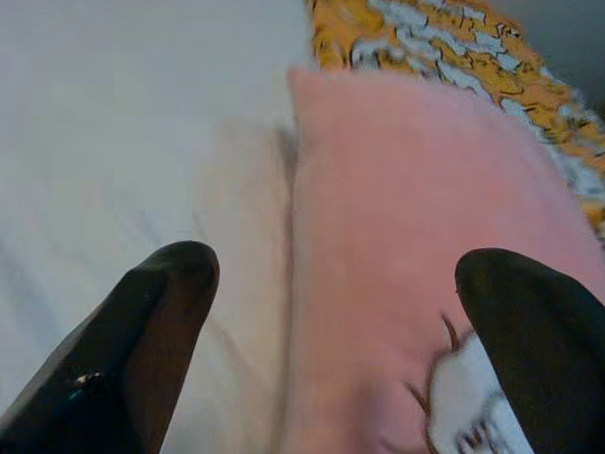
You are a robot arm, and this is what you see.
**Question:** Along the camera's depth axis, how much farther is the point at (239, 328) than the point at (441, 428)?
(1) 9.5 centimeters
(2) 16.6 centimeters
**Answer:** (1) 9.5 centimeters

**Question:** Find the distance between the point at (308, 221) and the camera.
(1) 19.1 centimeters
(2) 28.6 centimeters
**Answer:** (2) 28.6 centimeters

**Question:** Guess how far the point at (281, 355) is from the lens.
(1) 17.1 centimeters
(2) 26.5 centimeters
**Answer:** (2) 26.5 centimeters

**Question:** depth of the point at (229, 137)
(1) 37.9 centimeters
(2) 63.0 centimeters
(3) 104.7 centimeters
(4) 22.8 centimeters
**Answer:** (1) 37.9 centimeters

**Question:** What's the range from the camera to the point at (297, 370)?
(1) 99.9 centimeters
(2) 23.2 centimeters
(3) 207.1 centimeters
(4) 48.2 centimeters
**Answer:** (2) 23.2 centimeters

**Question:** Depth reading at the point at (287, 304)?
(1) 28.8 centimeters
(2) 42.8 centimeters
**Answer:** (1) 28.8 centimeters

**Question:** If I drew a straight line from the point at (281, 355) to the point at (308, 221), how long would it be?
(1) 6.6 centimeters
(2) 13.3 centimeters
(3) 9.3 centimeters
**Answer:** (3) 9.3 centimeters

